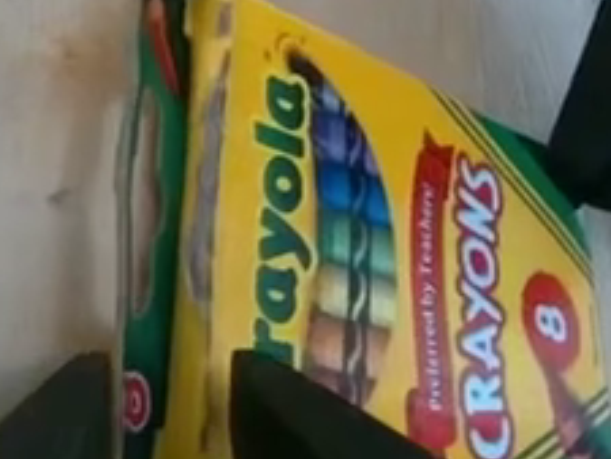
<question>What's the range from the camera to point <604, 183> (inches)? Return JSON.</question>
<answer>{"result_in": 7.0}</answer>
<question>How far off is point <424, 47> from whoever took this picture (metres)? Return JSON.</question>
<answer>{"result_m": 0.162}</answer>
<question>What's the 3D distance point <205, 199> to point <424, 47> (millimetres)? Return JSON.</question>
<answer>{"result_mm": 70}</answer>
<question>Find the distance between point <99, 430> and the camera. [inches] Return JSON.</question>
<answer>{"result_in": 3.2}</answer>
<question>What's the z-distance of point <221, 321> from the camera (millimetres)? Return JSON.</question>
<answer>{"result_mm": 105}</answer>
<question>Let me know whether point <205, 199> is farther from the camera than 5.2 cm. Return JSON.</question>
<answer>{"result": true}</answer>
